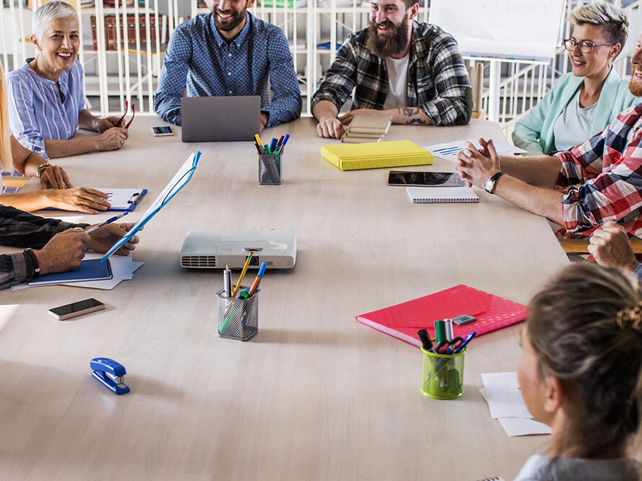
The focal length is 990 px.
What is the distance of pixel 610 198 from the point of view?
2.92m

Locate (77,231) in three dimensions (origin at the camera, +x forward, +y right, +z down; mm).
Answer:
(2309, -574, -21)

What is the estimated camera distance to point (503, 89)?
8.11 m

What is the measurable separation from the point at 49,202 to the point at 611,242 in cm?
154

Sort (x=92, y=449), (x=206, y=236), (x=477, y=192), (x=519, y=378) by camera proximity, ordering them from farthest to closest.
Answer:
1. (x=477, y=192)
2. (x=206, y=236)
3. (x=92, y=449)
4. (x=519, y=378)

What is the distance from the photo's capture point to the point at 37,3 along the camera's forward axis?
7.42m

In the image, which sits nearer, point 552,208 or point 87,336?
point 87,336

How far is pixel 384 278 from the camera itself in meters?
2.25

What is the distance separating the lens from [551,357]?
111cm

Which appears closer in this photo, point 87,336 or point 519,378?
point 519,378

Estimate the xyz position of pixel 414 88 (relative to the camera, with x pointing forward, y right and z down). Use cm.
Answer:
(417, 38, -63)

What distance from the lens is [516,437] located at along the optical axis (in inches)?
61.9

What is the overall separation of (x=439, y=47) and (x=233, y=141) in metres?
1.01

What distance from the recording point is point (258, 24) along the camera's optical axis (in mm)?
4177

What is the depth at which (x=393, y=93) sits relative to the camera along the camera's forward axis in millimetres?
4214

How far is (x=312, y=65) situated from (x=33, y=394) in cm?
556

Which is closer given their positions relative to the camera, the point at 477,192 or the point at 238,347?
the point at 238,347

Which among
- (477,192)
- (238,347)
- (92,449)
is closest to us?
(92,449)

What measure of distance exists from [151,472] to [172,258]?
990mm

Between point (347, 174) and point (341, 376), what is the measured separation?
149cm

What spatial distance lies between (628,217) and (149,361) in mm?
1693

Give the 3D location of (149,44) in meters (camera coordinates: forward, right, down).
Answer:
(7.02, -1.22, -1.39)

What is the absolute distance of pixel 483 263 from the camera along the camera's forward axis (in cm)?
236
